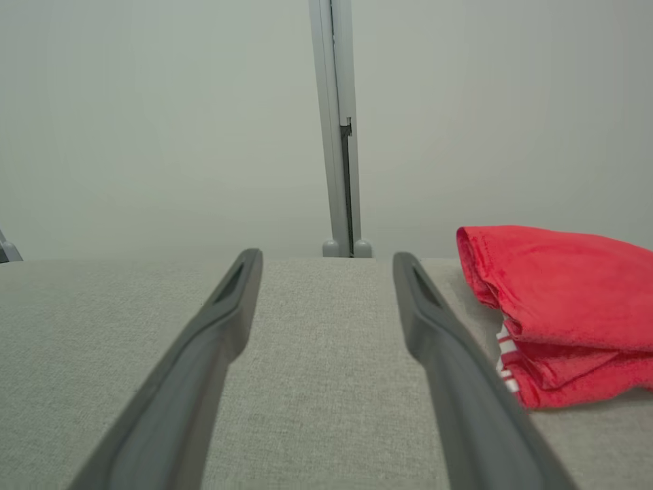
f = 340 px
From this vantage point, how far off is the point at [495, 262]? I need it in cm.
around 30.3 centimetres
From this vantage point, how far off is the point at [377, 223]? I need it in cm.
around 71.8 centimetres
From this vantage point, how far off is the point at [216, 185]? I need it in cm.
around 74.3 centimetres
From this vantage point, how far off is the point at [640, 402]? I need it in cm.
around 22.0 centimetres
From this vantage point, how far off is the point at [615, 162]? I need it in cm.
around 57.0 centimetres
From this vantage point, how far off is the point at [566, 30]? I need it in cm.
around 49.5 centimetres
